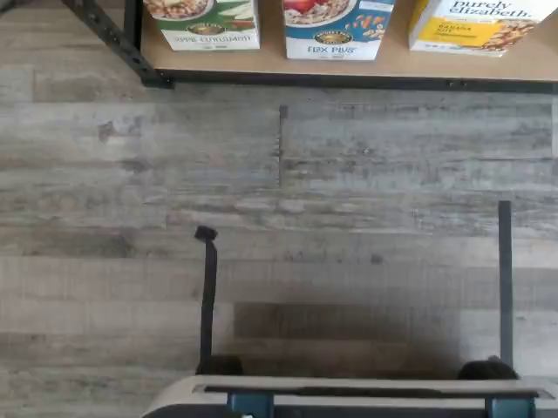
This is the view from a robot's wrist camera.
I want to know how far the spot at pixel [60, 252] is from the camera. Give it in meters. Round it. 0.85 m
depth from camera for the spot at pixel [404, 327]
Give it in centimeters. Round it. 82 cm
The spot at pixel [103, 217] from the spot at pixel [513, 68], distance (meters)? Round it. 0.66 m
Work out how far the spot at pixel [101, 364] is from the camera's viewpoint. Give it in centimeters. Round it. 84 cm
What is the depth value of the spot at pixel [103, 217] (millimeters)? 845 mm
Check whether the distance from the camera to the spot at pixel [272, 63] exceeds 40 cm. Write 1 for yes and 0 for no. 1
